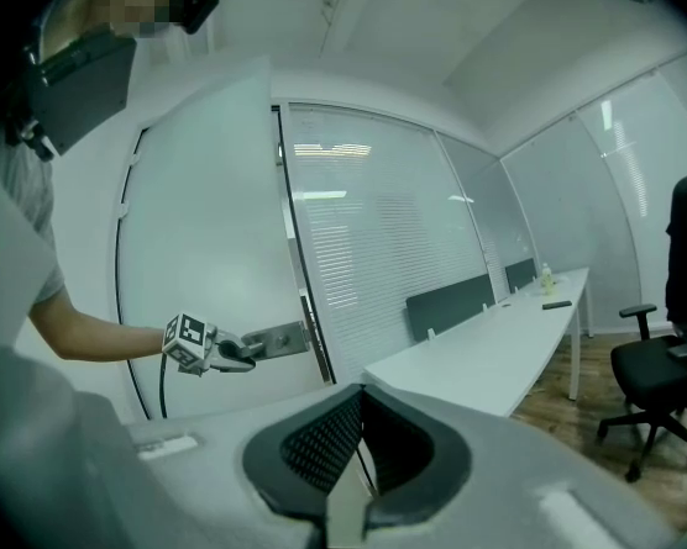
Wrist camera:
Depth-wise, of the door located at (203, 220) and the handle plate located at (278, 339), the nearer is the handle plate.
The surface at (405, 322) and the surface at (313, 318) differ in depth, and the closer of them is the surface at (313, 318).
Looking through the camera, the surface at (320, 358) is about 28.9 inches away.
